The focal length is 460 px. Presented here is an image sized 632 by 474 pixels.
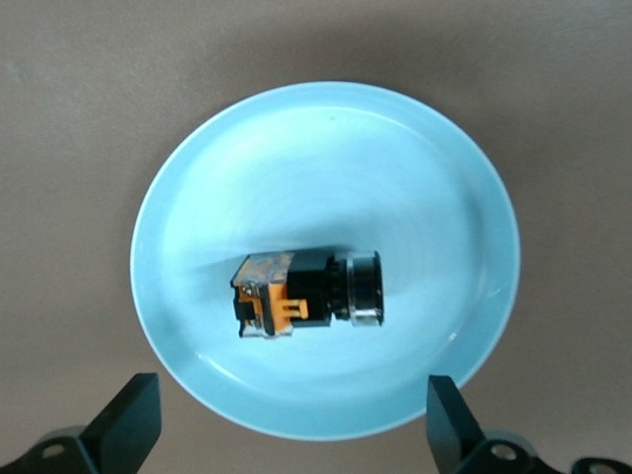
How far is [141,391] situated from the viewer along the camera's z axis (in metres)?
0.138

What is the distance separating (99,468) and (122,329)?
0.479 ft

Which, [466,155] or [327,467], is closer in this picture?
[466,155]

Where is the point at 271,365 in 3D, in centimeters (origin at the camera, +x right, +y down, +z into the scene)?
(-2.4, 7.0, 25.0)

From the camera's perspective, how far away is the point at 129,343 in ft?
0.817

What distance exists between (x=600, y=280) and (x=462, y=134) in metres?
0.123

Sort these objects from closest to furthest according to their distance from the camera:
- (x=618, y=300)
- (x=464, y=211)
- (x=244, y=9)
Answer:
1. (x=244, y=9)
2. (x=464, y=211)
3. (x=618, y=300)

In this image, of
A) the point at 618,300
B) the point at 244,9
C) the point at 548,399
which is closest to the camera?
the point at 244,9

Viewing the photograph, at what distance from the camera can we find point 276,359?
249 mm

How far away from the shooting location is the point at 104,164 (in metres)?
0.217

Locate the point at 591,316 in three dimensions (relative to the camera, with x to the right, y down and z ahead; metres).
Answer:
(0.154, 0.044, 0.252)

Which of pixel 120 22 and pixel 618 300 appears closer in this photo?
pixel 120 22

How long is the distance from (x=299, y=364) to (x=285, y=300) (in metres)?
0.066

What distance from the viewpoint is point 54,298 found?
0.785 feet

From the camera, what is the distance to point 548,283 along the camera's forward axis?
0.800 ft

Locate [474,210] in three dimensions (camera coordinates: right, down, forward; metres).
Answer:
(0.077, -0.013, 0.218)

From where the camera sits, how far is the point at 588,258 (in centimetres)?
24.0

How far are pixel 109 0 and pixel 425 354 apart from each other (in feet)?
0.754

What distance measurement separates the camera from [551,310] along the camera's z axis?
0.818 ft

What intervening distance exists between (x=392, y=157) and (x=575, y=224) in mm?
106

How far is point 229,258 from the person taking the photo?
229mm

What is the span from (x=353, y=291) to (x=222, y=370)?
95mm
